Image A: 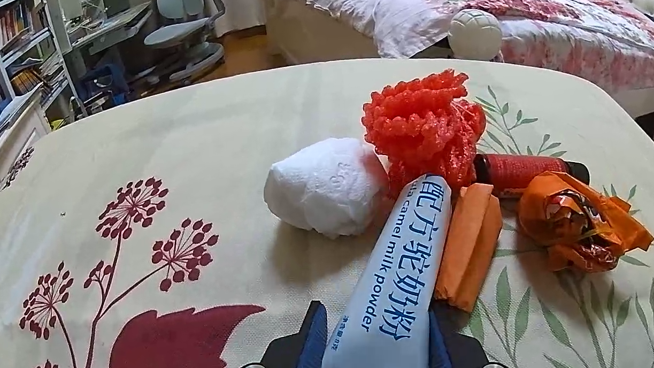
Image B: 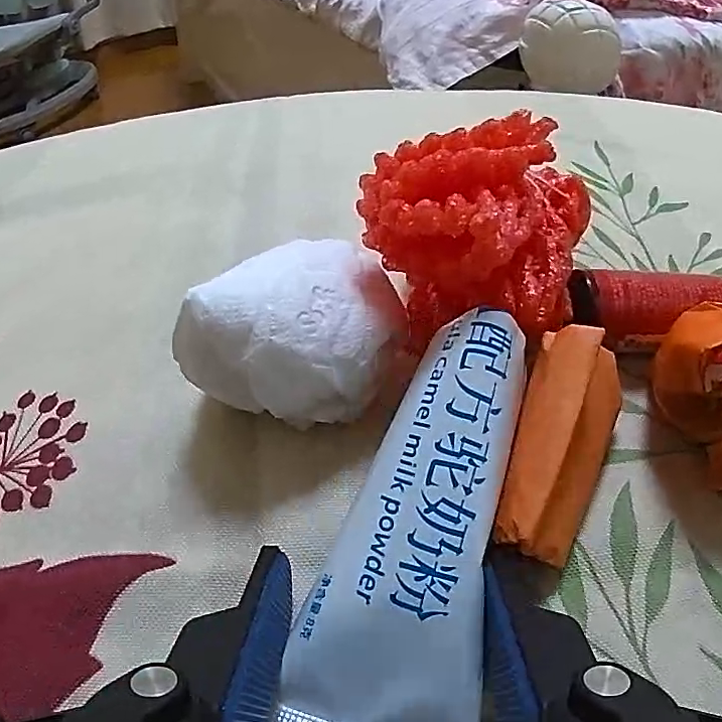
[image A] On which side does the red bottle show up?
right
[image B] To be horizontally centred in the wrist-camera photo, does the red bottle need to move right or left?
left
